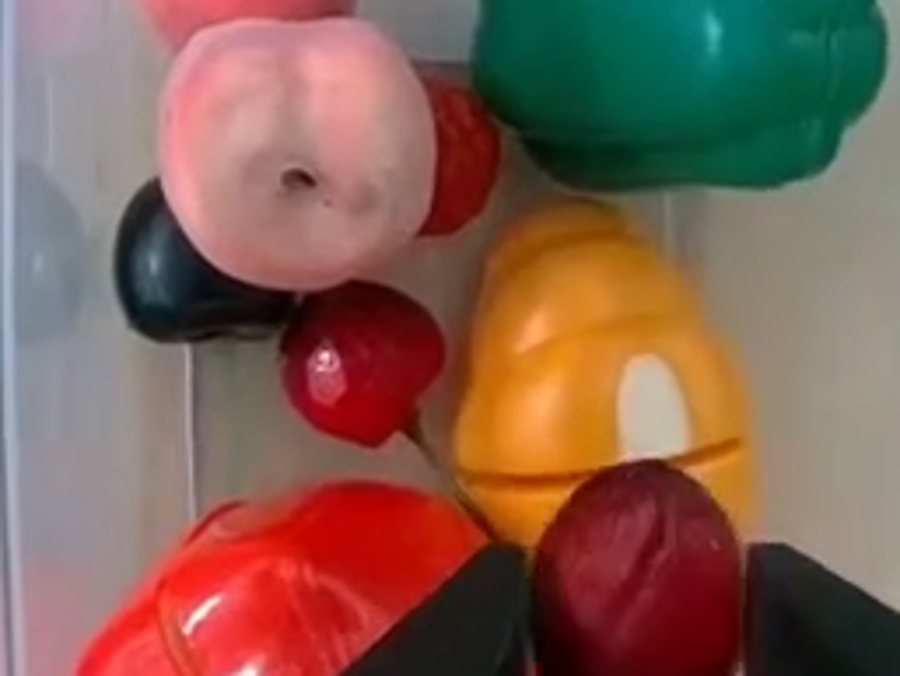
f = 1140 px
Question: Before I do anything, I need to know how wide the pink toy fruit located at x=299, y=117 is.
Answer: Approximately 30 mm

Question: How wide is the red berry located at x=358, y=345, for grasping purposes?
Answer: Approximately 20 mm

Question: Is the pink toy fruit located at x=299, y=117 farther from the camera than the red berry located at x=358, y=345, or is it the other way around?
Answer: The red berry

